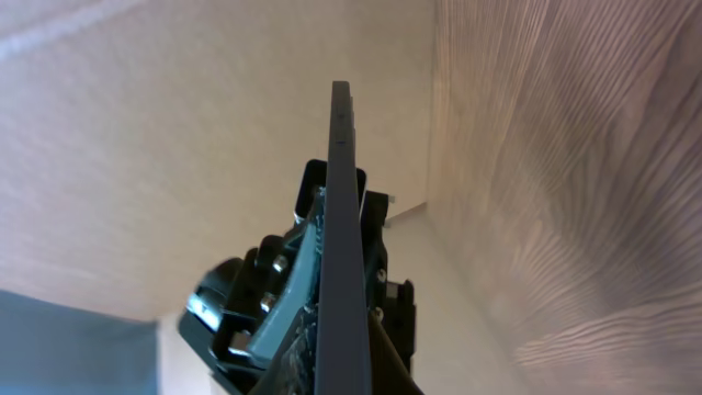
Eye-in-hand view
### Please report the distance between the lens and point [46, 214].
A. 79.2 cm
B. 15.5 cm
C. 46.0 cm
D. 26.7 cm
C.

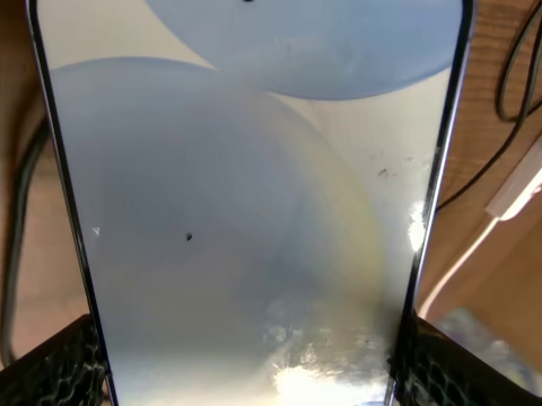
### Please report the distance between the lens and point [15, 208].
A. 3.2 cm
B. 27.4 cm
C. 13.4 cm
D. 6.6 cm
C.

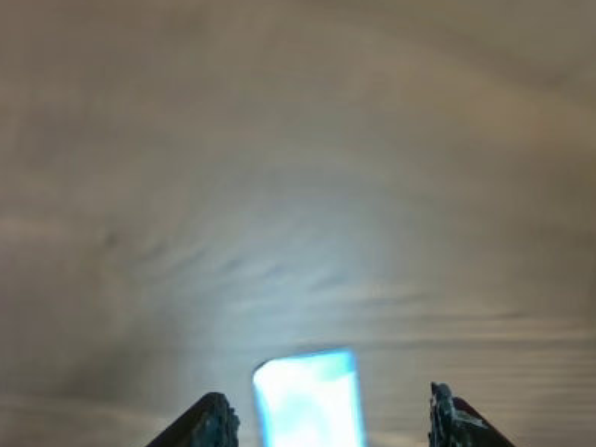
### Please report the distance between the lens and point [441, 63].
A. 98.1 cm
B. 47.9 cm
B.

